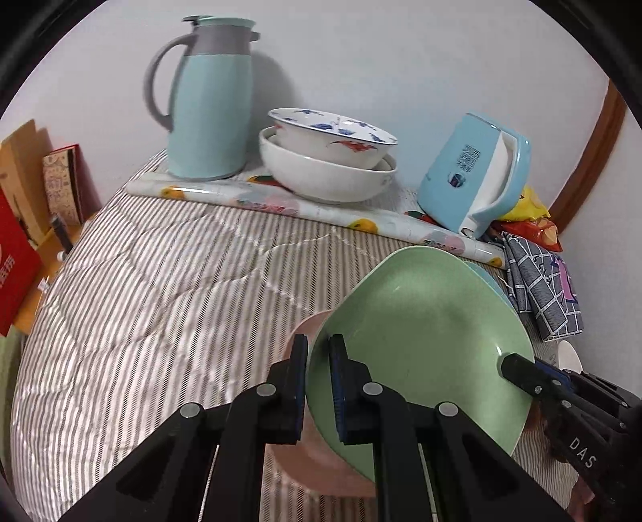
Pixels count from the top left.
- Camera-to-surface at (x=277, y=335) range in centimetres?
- 20.4 cm
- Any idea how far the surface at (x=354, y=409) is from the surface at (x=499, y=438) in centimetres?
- 12.8 cm
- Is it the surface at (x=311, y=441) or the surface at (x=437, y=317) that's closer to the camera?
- The surface at (x=311, y=441)
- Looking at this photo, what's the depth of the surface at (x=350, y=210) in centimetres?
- 30.2 cm
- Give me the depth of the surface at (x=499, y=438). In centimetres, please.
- 10.4 cm
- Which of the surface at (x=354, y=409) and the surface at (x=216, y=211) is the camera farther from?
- The surface at (x=216, y=211)
